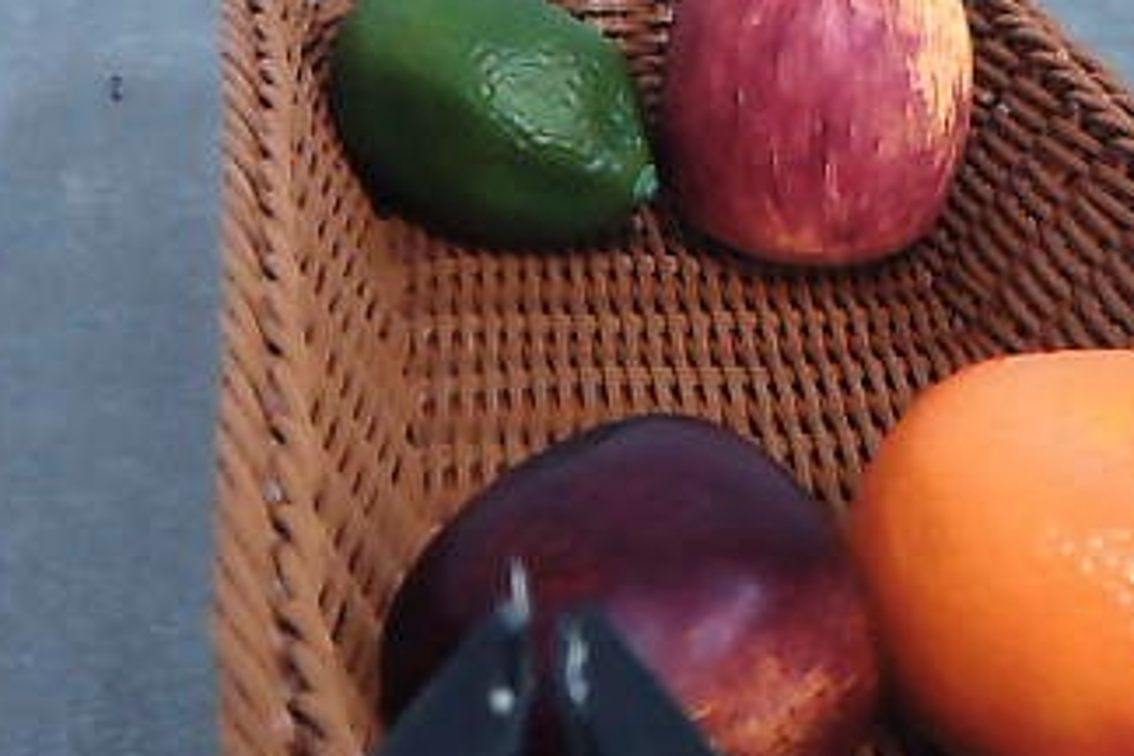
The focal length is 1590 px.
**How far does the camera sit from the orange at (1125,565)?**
Looks like 21.7 cm.

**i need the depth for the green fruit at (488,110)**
34.9 cm, roughly.

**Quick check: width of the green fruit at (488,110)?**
Around 5.7 cm across.

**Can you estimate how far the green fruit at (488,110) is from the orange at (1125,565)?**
~17.8 cm

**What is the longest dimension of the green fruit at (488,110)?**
Approximately 8.1 cm.

